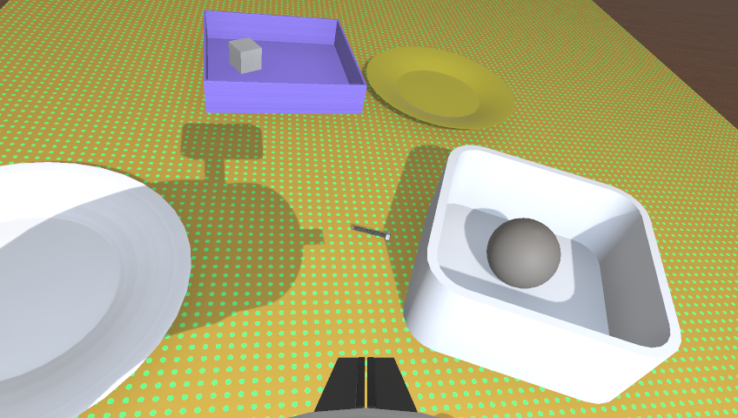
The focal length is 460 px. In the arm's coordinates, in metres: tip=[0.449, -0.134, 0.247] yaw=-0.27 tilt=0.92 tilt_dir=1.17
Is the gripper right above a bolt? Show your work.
Bolt: at (373, 232)
Spot straight below the gripper: below the image
Gap right in the image: about 0.033 m
Gap up in the image: about 0.197 m
Image right, in the arm's axes = (cos(yaw), sin(yaw)) = (cos(-0.27), sin(-0.27)) = (0.964, -0.267)
Image up, in the arm's axes = (-sin(yaw), cos(yaw)) = (0.267, 0.964)
Move = gap right * image right + gap up * image up = 0.033 * (0.964, -0.267) + 0.197 * (0.267, 0.964) = (0.084, 0.181) m
Target = tip + move = (0.449, -0.134) + (0.084, 0.181) = (0.533, 0.047) m
Length of the move = sqrt(0.084^2 + 0.181^2) = 0.200 m
Lined up (within 0.02 m)? 0.200 >= 0.02, so no
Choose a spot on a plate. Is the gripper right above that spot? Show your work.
Plate: at (82, 284)
Spot straight below the gripper: below the image
Gap right in the image: about -0.171 m
Gap up in the image: about 0.119 m
Image right, in the arm's axes = (cos(yaw), sin(yaw)) = (cos(-0.27), sin(-0.27)) = (0.964, -0.267)
Image up, in the arm's axes = (-sin(yaw), cos(yaw)) = (0.267, 0.964)
Move = gap right * image right + gap up * image up = -0.171 * (0.964, -0.267) + 0.119 * (0.267, 0.964) = (-0.133, 0.160) m
Target = tip + move = (0.449, -0.134) + (-0.133, 0.160) = (0.316, 0.026) m
Length of the move = sqrt((-0.133)^2 + 0.160^2) = 0.208 m
Lined up (within 0.02 m)? 0.208 >= 0.02, so no
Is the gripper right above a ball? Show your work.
Ball: at (523, 252)
Spot straight below the gripper: below the image
Gap right in the image: about 0.138 m
Gap up in the image: about 0.153 m
Image right, in the arm's axes = (cos(yaw), sin(yaw)) = (cos(-0.27), sin(-0.27)) = (0.964, -0.267)
Image up, in the arm's axes = (-sin(yaw), cos(yaw)) = (0.267, 0.964)
Move = gap right * image right + gap up * image up = 0.138 * (0.964, -0.267) + 0.153 * (0.267, 0.964) = (0.174, 0.111) m
Target = tip + move = (0.449, -0.134) + (0.174, 0.111) = (0.623, -0.023) m
Length of the move = sqrt(0.174^2 + 0.111^2) = 0.206 m
Lined up (within 0.02 m)? 0.206 >= 0.02, so no
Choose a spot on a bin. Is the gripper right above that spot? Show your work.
Bin: at (581, 292)
Spot straight below the gripper: below the image
Gap right in the image: about 0.213 m
Gap up in the image: about 0.160 m
Image right, in the arm's axes = (cos(yaw), sin(yaw)) = (cos(-0.27), sin(-0.27)) = (0.964, -0.267)
Image up, in the arm's axes = (-sin(yaw), cos(yaw)) = (0.267, 0.964)
Move = gap right * image right + gap up * image up = 0.213 * (0.964, -0.267) + 0.160 * (0.267, 0.964) = (0.248, 0.097) m
Target = tip + move = (0.449, -0.134) + (0.248, 0.097) = (0.697, -0.037) m
Length of the move = sqrt(0.248^2 + 0.097^2) = 0.266 m
Lined up (within 0.02 m)? 0.266 >= 0.02, so no
